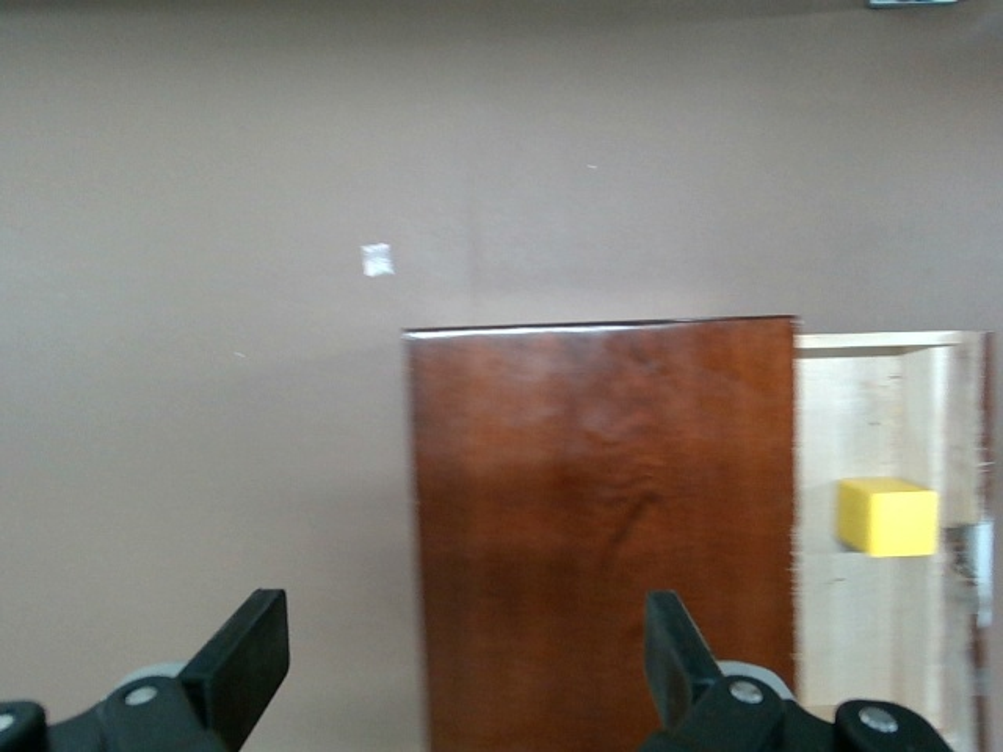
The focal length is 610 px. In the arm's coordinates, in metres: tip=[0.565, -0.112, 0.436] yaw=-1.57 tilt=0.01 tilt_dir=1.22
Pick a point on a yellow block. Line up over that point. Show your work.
Yellow block: pixel (886, 517)
Going straight down, the gripper lands at: (494, 447)
Gap right in the picture: about 0.287 m
Gap up in the picture: about -0.067 m
Picture right, in the arm's axes = (cos(yaw), sin(yaw)) = (cos(-1.57), sin(-1.57)) = (0.001, -1.000)
Picture up, in the arm's axes = (-sin(yaw), cos(yaw)) = (1.000, 0.001)
Move = gap right * picture right + gap up * picture up = 0.287 * (0.001, -1.000) + (-0.067) * (1.000, 0.001) = (-0.067, -0.287) m
Target = tip + move = (0.565, -0.112) + (-0.067, -0.287) = (0.498, -0.399) m
Length of the move = sqrt((-0.067)^2 + (-0.287)^2) = 0.295 m
Lined up to begin with (within 0.02 m)? 0.295 >= 0.02, so no
